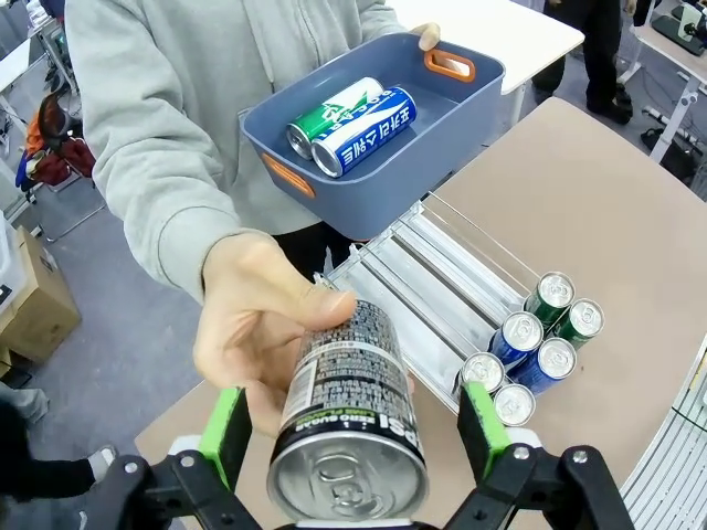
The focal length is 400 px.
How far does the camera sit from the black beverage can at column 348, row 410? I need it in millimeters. Its depth is about 116 millimeters.
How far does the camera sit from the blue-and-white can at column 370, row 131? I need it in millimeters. Its depth is about 434 millimeters.
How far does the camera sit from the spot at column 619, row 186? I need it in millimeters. Its depth is about 704 millimeters.
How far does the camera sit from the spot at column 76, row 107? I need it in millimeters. Its depth is about 2719 millimeters.
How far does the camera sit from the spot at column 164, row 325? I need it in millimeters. Its depth is about 1632 millimeters.
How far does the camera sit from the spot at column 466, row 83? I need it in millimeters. Its depth is about 467 millimeters.
